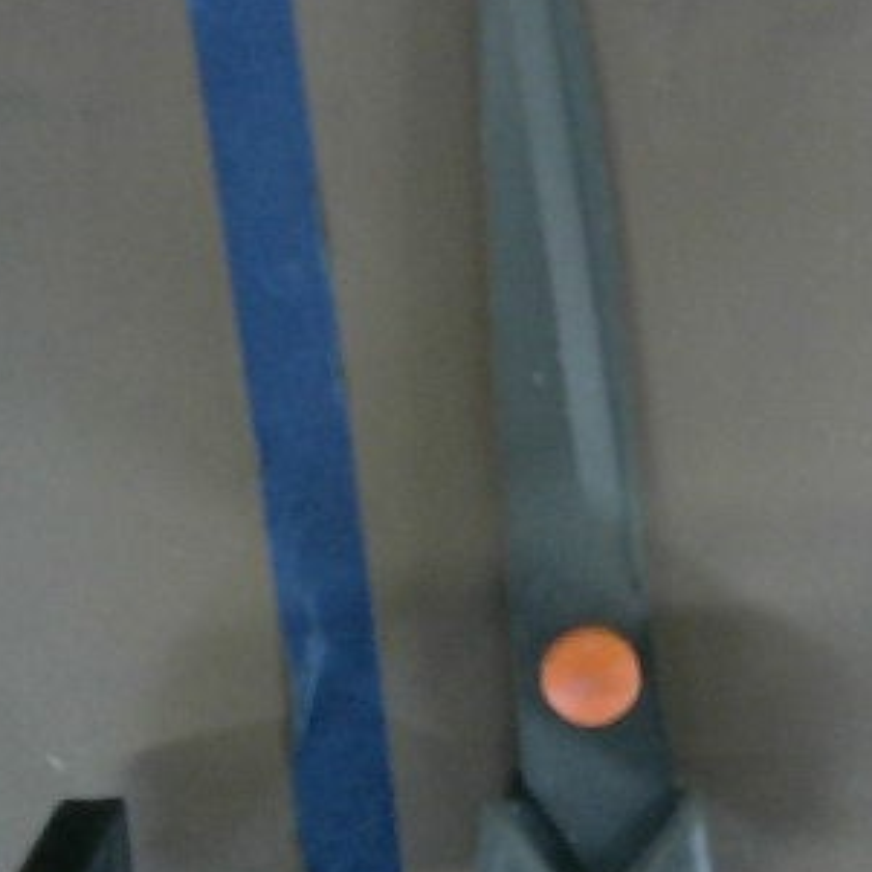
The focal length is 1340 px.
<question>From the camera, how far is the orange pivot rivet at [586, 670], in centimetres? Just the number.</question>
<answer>13.6</answer>
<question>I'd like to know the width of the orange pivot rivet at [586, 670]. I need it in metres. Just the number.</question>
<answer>0.010</answer>
